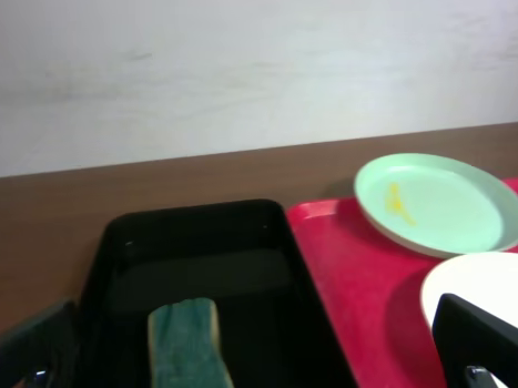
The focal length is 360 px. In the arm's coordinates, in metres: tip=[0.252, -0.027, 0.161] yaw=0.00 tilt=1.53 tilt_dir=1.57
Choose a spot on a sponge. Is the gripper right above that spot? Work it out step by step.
Sponge: at (190, 343)
Going straight down, the gripper lands: below the image
Offset right in the image: about -0.053 m
Offset up in the image: about 0.106 m
Image right, in the arm's axes = (cos(yaw), sin(yaw)) = (cos(0.00), sin(0.00)) = (1.000, 0.000)
Image up, in the arm's axes = (-sin(yaw), cos(yaw)) = (0.000, 1.000)
Move = offset right * image right + offset up * image up = -0.053 * (1.000, 0.000) + 0.106 * (0.000, 1.000) = (-0.053, 0.106) m
Goal = tip + move = (0.252, -0.027) + (-0.053, 0.106) = (0.199, 0.079) m
Distance to move = sqrt((-0.053)^2 + 0.106^2) = 0.119 m
Lined up (within 0.02 m)? 0.119 >= 0.02, so no
